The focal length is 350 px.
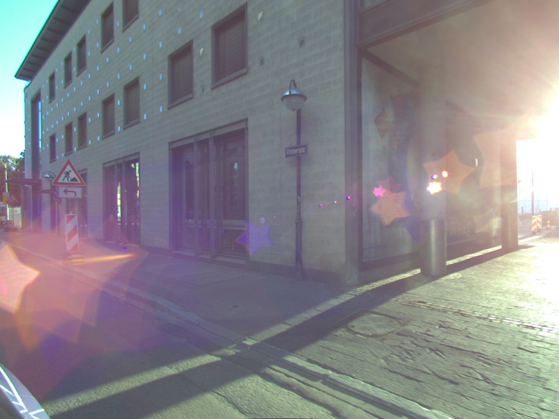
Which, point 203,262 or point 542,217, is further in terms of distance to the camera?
point 542,217

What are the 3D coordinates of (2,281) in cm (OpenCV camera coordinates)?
(-616, 157, 786)

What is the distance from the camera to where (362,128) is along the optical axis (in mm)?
6242

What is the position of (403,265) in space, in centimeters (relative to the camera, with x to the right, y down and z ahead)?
(260, 114, 728)

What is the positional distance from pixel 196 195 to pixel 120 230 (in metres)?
6.14

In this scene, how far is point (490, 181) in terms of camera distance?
39.7 ft

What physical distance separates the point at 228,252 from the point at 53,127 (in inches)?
718

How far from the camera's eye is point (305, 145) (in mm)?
6597

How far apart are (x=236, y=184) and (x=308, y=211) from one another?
1304 centimetres

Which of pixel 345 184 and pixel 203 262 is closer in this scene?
pixel 345 184

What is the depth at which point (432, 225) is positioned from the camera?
6.99 meters

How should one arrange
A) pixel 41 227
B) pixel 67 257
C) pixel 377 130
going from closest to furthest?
pixel 377 130, pixel 67 257, pixel 41 227

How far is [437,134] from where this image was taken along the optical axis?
694cm

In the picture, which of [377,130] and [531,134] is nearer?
[377,130]

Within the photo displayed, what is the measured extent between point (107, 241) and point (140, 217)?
3.92 meters

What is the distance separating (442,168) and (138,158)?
9913 millimetres

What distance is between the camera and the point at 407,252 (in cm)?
747

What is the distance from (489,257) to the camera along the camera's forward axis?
9.87 m

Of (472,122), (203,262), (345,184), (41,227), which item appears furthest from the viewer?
(41,227)

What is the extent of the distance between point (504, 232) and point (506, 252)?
103 inches

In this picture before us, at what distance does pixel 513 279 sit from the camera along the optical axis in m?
6.71

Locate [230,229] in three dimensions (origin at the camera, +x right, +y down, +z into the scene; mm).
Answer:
(-1323, 523, 9320)

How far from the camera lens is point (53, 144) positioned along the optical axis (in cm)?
2200
